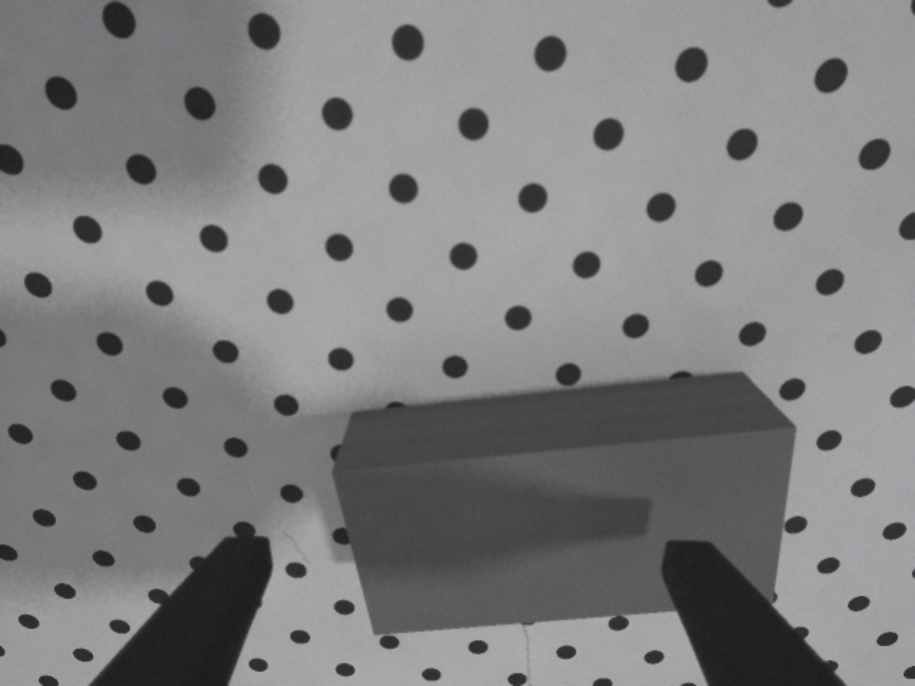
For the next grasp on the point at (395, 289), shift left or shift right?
Left
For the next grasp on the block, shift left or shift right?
Right
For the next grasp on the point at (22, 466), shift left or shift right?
Left
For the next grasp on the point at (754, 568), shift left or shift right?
Right
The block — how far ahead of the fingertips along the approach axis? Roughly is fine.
1 cm
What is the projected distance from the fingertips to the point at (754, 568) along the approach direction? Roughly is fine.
1 cm
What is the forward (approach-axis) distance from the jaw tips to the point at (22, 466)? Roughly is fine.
3 cm
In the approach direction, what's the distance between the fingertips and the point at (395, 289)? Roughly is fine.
3 cm
